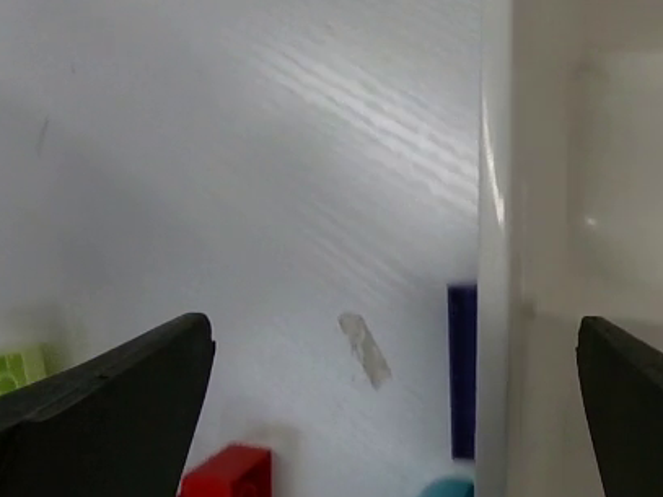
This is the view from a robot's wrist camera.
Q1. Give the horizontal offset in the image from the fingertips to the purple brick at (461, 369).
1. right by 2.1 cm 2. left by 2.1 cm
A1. 1

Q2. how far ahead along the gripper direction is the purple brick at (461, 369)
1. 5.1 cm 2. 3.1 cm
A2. 2

